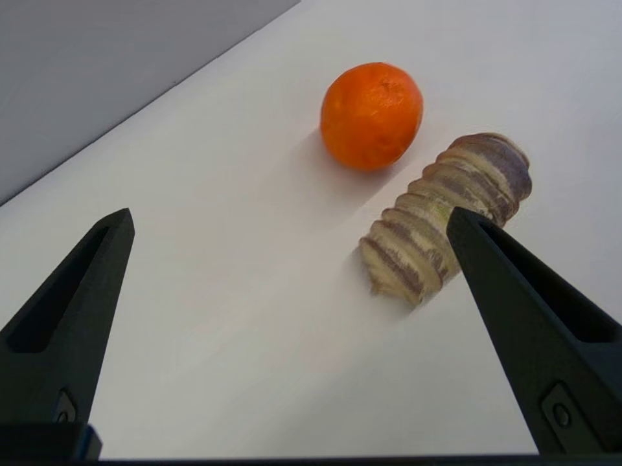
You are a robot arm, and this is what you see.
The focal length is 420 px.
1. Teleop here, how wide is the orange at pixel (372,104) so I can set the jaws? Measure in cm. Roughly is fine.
7cm.
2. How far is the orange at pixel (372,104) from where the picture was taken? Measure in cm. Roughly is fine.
29cm.
